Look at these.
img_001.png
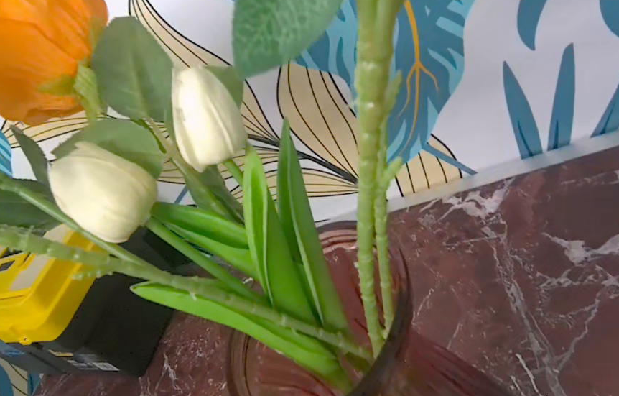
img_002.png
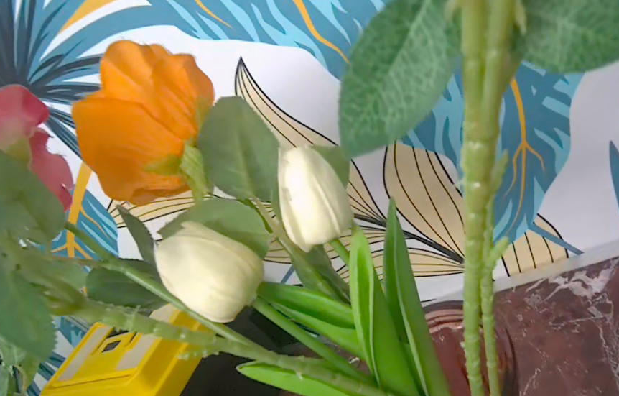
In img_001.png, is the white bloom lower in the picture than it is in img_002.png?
no

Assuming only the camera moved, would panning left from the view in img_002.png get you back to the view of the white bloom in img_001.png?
no

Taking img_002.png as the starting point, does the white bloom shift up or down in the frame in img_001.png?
up

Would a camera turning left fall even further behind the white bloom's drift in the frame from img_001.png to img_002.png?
yes

